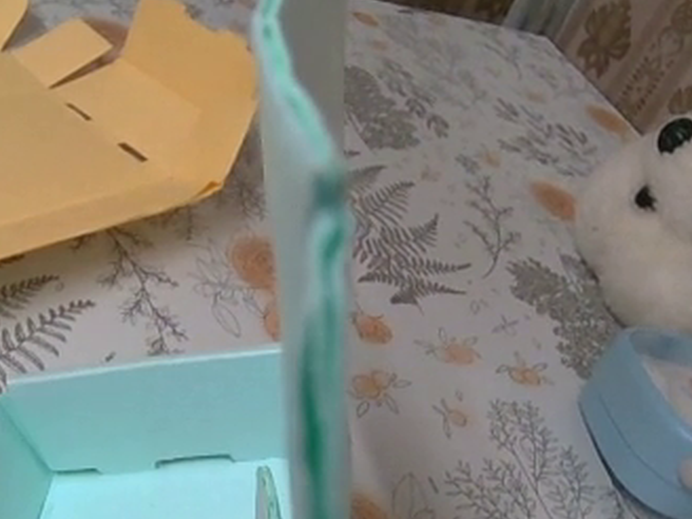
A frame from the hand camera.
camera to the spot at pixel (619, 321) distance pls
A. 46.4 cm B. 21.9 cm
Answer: A.
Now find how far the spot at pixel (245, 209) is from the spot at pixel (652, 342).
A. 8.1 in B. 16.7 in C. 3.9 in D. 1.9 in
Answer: A.
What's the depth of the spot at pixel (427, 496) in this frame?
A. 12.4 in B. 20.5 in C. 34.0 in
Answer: A.
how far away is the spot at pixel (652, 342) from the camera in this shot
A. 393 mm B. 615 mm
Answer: A.
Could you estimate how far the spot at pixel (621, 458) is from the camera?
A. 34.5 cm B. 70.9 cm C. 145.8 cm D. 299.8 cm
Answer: A.
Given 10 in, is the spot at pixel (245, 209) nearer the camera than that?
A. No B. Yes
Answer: A.
